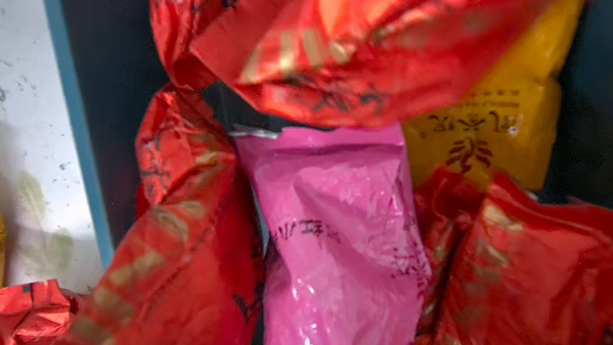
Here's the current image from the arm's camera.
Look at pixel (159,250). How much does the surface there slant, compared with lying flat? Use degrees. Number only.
41

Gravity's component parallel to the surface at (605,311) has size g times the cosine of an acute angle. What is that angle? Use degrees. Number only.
30

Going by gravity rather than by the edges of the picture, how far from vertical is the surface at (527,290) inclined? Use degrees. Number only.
52

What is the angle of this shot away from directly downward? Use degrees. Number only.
15

